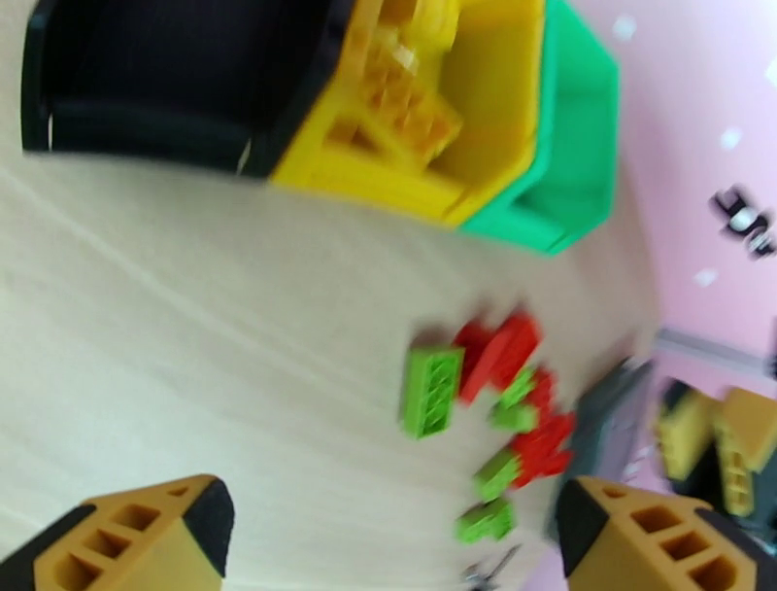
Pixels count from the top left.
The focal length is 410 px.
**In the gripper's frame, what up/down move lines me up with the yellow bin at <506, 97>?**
0.094 m up

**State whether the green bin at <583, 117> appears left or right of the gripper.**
right

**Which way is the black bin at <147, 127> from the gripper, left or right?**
left

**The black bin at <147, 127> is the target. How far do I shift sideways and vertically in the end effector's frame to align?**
0.096 m left, then 0.087 m up

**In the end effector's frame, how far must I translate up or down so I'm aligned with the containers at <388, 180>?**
0.048 m up

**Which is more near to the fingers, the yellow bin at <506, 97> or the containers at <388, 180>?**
containers

